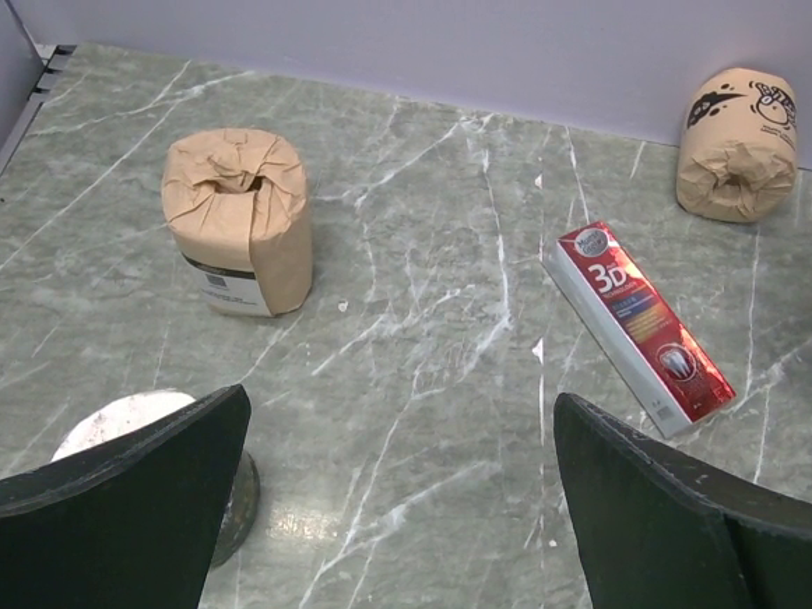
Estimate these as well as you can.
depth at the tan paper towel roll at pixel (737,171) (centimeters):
51.2
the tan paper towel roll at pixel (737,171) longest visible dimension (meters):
0.147
